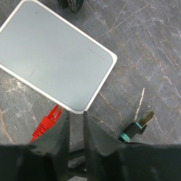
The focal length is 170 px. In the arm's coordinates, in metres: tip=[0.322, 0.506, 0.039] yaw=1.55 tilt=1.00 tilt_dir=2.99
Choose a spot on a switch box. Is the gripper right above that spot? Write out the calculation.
Switch box: at (50, 55)
Going straight down, the gripper lands at: (73, 114)
Gap right in the picture ≈ -0.023 m
Gap up in the picture ≈ 0.056 m
Picture right, in the arm's axes = (cos(yaw), sin(yaw)) = (cos(1.55), sin(1.55)) = (0.021, 1.000)
Picture up, in the arm's axes = (-sin(yaw), cos(yaw)) = (-1.000, 0.021)
Move = gap right × picture right + gap up × picture up = -0.023 × (0.021, 1.000) + 0.056 × (-1.000, 0.021) = (-0.056, -0.022) m
Target = tip + move = (0.322, 0.506) + (-0.056, -0.022) = (0.266, 0.484) m
Distance to move = √((-0.056)² + (-0.022)²) = 0.060 m
Lined up (within 0.02 m)? 0.060 ≥ 0.02, so no
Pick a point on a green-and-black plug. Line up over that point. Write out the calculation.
Green-and-black plug: at (136, 129)
Going straight down, the gripper lands at: (73, 114)
Gap right in the picture ≈ 0.068 m
Gap up in the picture ≈ -0.016 m
Picture right, in the arm's axes = (cos(yaw), sin(yaw)) = (cos(1.55), sin(1.55)) = (0.021, 1.000)
Picture up, in the arm's axes = (-sin(yaw), cos(yaw)) = (-1.000, 0.021)
Move = gap right × picture right + gap up × picture up = 0.068 × (0.021, 1.000) + (-0.016) × (-1.000, 0.021) = (0.017, 0.068) m
Target = tip + move = (0.322, 0.506) + (0.017, 0.068) = (0.339, 0.574) m
Distance to move = √(0.017² + 0.068²) = 0.070 m
Lined up before moving (within 0.02 m)? 0.070 ≥ 0.02, so no
